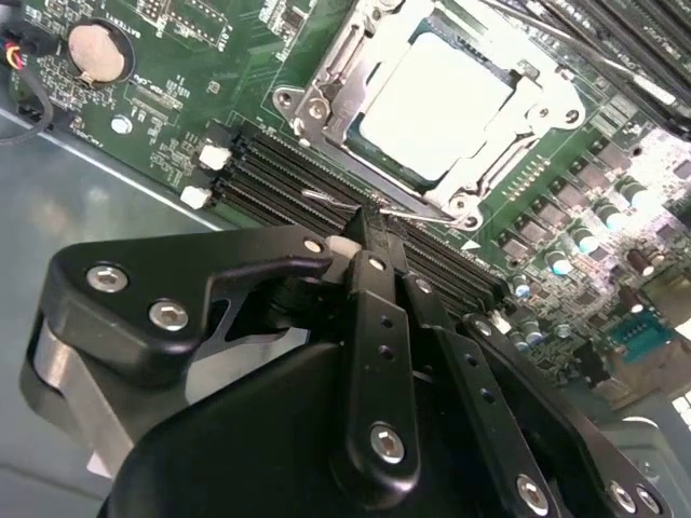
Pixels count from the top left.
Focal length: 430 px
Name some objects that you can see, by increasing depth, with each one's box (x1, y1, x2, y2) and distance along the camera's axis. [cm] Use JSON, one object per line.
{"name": "black RAM slot", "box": [579, 0, 691, 103], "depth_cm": 14.8}
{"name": "green motherboard", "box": [25, 0, 691, 377], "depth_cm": 16.0}
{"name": "cylindrical capacitor", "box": [620, 181, 654, 209], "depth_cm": 16.8}
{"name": "cylindrical capacitor", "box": [596, 204, 626, 231], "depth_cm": 17.4}
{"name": "cylindrical capacitor", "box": [571, 228, 599, 254], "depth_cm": 18.1}
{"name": "cylindrical capacitor", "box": [626, 248, 655, 276], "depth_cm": 18.8}
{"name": "cylindrical capacitor", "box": [545, 250, 573, 275], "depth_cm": 18.8}
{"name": "cylindrical capacitor", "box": [648, 250, 666, 268], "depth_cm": 18.9}
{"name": "cylindrical capacitor", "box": [512, 274, 530, 299], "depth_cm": 19.7}
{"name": "cylindrical capacitor", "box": [619, 285, 645, 314], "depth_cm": 19.8}
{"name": "cylindrical capacitor", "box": [520, 321, 543, 345], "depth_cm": 21.4}
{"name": "cylindrical capacitor", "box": [555, 323, 572, 339], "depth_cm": 21.8}
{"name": "cylindrical capacitor", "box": [509, 331, 529, 351], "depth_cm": 21.9}

